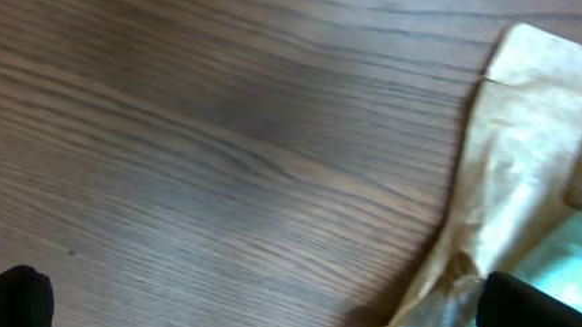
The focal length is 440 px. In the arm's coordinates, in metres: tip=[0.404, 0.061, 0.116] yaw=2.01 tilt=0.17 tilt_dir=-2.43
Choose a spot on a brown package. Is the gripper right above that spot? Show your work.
Brown package: pixel (579, 128)
Where the gripper would land: (269, 133)
Offset right in the image ≈ 0.135 m
Offset up in the image ≈ 0.010 m
Image right, in the arm's axes = (cos(yaw), sin(yaw)) = (cos(2.01), sin(2.01)) = (-0.425, 0.905)
Image up, in the arm's axes = (-sin(yaw), cos(yaw)) = (-0.905, -0.425)
Move = offset right × image right + offset up × image up = 0.135 × (-0.425, 0.905) + 0.010 × (-0.905, -0.425) = (-0.066, 0.118) m
Target = tip + move = (0.404, 0.061) + (-0.066, 0.118) = (0.338, 0.179) m
Length of the move = √((-0.066)² + 0.118²) = 0.135 m
Lined up (within 0.02 m)? 0.135 ≥ 0.02, so no
